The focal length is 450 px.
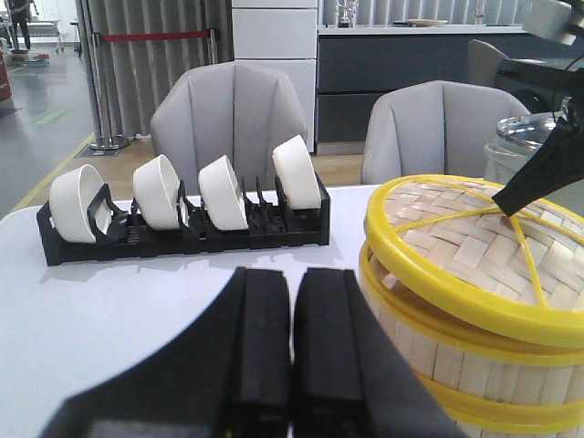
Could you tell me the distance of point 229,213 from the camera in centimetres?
63.3

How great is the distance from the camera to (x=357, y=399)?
7.0 centimetres

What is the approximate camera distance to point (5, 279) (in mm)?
594

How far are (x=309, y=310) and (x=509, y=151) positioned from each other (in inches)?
27.85

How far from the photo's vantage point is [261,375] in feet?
0.245

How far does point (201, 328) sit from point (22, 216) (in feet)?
2.658

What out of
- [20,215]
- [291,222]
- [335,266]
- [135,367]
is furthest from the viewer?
[20,215]

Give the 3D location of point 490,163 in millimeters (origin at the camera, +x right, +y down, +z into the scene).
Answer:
(329, -58, 749)

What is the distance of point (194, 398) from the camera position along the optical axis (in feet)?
0.210

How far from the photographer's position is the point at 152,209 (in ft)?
2.069

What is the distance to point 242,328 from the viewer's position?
86mm

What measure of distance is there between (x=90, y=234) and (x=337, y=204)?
16.36 inches

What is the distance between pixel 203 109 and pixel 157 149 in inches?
7.88

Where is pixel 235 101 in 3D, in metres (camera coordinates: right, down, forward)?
(-0.189, -0.322, 1.488)

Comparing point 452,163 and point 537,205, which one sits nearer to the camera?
point 537,205

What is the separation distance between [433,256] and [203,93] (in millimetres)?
1253

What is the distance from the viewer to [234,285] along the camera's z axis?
3.99 inches

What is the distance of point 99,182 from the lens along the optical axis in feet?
2.243

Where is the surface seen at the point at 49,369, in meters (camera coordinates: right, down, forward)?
(-0.241, 0.169, 0.446)

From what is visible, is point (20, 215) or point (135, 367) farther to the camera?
point (20, 215)

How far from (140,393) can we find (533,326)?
27.2cm

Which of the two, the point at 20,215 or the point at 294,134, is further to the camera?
the point at 294,134

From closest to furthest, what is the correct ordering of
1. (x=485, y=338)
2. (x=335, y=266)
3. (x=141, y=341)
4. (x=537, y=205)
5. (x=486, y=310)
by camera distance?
(x=486, y=310) → (x=485, y=338) → (x=537, y=205) → (x=141, y=341) → (x=335, y=266)
